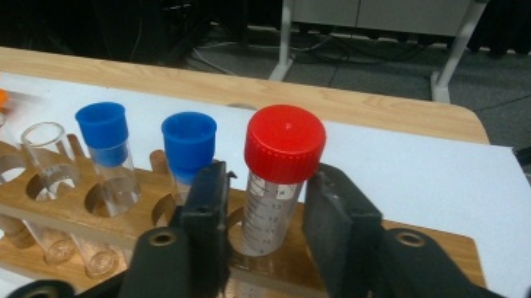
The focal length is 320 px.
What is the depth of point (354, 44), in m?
1.861
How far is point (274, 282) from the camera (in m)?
0.103
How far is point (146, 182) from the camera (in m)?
0.132
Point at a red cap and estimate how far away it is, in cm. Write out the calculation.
Position in the image: (285, 133)
Endpoints: (247, 133), (321, 156)
Span in pixels = √((321 - 247)² + (156 - 133)²) = 77 px
True span ≈ 1.8 cm
Distance from the camera = focal length · true span / span in pixels = 320 · 1.8 / 77 = 7.5 cm
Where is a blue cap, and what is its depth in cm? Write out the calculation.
Position in the image: (189, 127)
Endpoints: (165, 148), (214, 148)
Span in pixels = 214 - 165 = 49 px
True span ≈ 1.4 cm
Distance from the camera = focal length · true span / span in pixels = 320 · 1.4 / 49 = 9.1 cm
